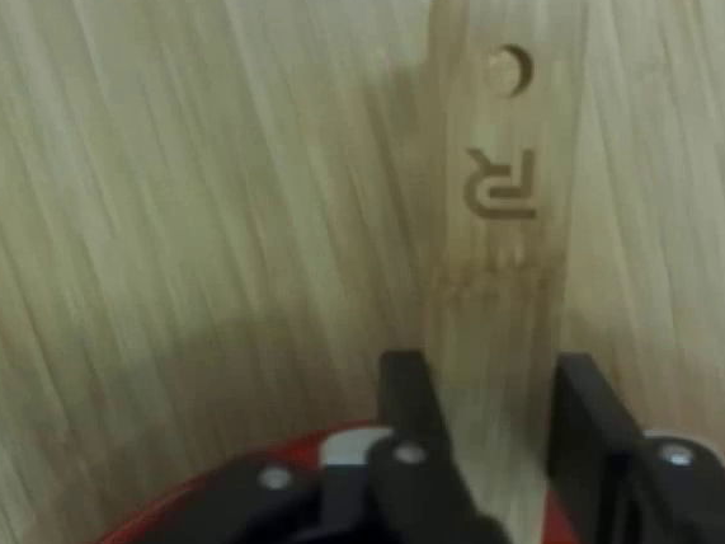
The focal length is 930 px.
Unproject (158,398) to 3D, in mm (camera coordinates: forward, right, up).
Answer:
(220, -49, -30)

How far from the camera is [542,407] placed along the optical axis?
162 mm

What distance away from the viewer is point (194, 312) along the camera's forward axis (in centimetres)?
21.5

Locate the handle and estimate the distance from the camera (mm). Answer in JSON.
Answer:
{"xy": [505, 156], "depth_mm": 149}

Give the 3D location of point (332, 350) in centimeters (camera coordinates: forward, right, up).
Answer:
(21.6, -0.7, -1.8)

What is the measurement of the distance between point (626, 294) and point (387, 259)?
0.054m

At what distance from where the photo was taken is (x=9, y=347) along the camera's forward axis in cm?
21.7

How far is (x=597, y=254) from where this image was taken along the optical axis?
21.0 cm

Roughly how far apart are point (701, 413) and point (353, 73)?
0.111 metres

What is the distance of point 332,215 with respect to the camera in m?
0.209

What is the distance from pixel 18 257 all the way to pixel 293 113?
7.2 cm

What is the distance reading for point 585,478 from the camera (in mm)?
148

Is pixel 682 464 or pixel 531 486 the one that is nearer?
pixel 682 464

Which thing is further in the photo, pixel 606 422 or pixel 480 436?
pixel 480 436

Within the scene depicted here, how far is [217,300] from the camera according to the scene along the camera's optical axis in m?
0.214

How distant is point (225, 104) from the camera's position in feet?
0.669

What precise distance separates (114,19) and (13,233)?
2.12 inches
